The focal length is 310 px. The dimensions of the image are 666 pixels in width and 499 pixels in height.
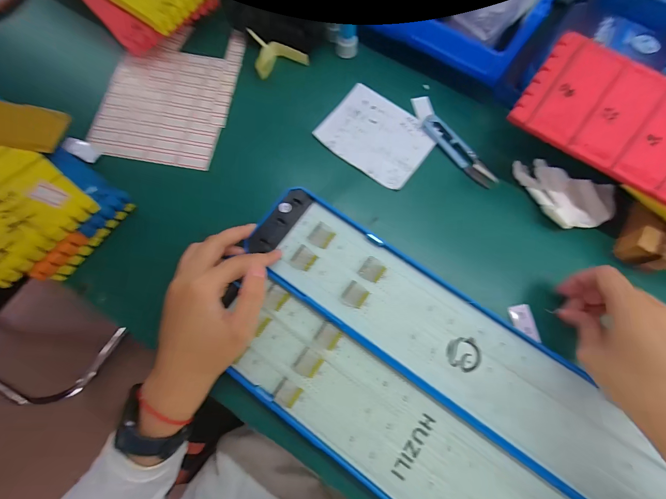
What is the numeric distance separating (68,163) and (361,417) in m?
0.36

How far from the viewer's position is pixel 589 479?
244mm

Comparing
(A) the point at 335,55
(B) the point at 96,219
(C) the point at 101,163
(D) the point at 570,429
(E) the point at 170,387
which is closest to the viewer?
(E) the point at 170,387

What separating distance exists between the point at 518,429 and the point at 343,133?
324 mm

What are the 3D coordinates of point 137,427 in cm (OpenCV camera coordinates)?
(-14.3, 13.1, 22.2)

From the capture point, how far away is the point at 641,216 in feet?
1.00

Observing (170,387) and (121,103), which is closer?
(170,387)

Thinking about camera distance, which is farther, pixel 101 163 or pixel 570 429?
pixel 101 163

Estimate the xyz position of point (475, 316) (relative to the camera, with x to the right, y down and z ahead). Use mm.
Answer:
(131, 61, 279)

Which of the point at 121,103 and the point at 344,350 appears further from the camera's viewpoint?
the point at 121,103

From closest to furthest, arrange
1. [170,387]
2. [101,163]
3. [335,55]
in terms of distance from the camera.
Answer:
[170,387], [101,163], [335,55]

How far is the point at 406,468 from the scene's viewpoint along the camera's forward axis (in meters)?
0.24

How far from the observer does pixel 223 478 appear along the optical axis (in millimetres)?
332

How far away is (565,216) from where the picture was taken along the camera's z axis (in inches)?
11.90

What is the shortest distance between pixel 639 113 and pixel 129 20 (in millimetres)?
498

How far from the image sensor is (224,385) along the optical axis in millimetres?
253

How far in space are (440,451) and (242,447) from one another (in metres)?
0.23

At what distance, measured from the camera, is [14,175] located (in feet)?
0.89

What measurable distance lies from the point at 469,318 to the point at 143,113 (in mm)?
401

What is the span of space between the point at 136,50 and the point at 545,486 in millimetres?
573

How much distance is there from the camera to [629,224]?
31.1 cm

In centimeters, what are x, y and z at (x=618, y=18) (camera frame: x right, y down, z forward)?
(28.4, -23.0, 30.5)

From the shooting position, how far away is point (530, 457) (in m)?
0.25
